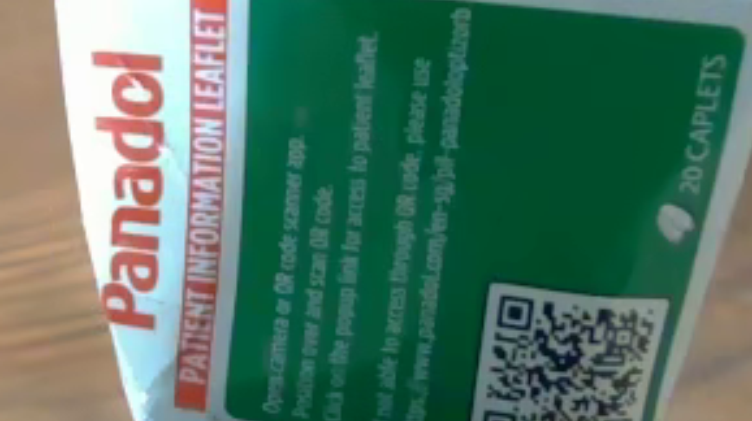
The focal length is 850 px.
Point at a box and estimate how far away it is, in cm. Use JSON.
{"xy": [415, 102], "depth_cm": 5.9}
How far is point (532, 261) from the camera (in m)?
0.06
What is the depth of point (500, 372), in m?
0.06
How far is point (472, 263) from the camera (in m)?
0.06
